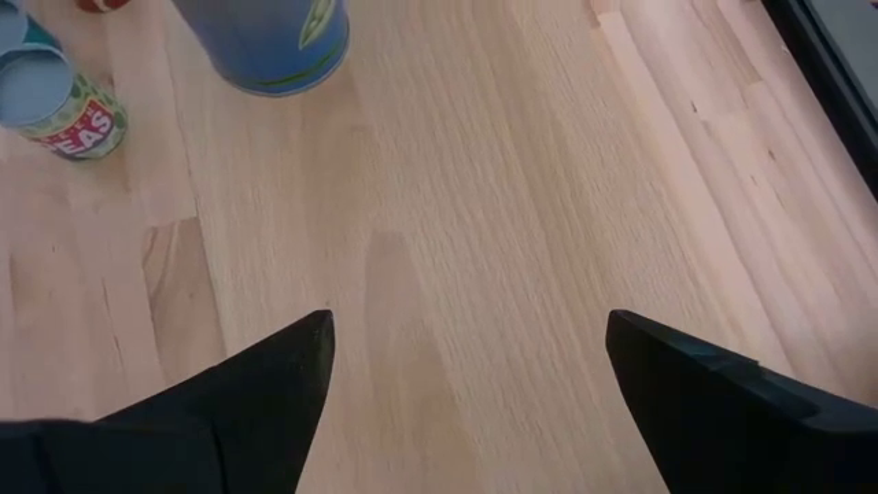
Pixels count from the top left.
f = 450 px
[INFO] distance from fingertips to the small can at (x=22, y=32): 441 mm
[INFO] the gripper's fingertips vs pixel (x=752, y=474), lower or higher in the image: higher
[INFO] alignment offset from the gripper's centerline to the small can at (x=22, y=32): left 327 mm, then up 93 mm
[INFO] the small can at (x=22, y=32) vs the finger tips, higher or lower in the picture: higher
